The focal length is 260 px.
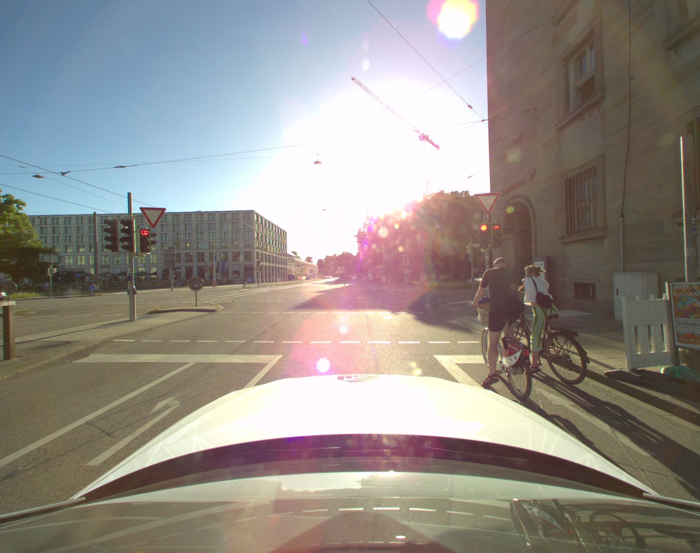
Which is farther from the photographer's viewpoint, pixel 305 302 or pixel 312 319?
pixel 305 302

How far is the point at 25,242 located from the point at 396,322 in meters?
54.9

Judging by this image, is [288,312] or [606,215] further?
[288,312]

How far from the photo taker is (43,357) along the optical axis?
4.86 m

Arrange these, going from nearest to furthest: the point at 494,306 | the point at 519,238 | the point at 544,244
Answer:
the point at 494,306 → the point at 544,244 → the point at 519,238

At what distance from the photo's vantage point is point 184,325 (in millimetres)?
8434

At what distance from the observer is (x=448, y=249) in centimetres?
4309

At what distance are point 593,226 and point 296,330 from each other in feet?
31.7

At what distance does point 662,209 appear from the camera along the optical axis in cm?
634

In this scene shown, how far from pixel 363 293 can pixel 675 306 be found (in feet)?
64.2

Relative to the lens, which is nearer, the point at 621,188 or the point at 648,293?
the point at 648,293

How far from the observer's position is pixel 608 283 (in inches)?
306

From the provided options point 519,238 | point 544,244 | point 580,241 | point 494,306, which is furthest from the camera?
point 519,238

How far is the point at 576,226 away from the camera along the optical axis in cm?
889

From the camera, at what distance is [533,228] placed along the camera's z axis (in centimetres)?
1097

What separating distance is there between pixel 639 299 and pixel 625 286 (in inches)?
180

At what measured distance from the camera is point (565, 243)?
9.37 metres

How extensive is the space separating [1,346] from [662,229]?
51.3 feet

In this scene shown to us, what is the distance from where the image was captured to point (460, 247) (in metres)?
43.1

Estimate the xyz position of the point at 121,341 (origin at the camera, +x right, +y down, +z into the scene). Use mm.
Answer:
(-5710, 1600, 6405)

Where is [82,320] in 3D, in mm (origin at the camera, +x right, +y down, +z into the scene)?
(-10642, 1748, 10221)

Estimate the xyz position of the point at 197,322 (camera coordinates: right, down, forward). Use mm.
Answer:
(-5418, 1616, 9036)

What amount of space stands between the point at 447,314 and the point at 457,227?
36.2 metres
